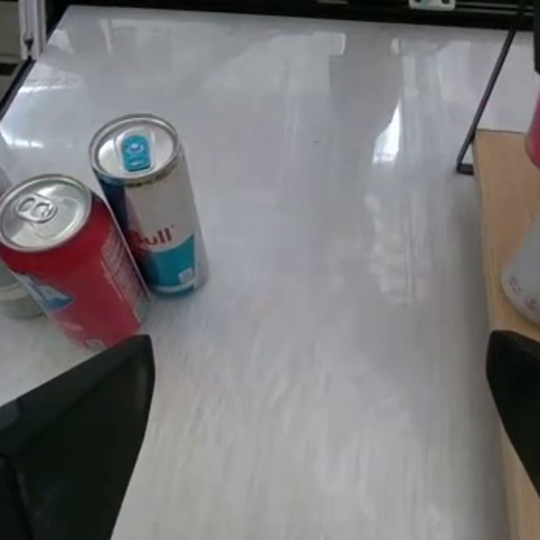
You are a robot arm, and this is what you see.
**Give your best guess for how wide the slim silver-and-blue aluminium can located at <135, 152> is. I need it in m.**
0.047m

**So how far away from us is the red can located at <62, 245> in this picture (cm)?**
26.1cm

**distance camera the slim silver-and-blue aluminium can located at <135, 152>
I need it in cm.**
27.8cm

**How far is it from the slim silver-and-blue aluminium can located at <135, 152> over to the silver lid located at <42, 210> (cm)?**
5.9cm

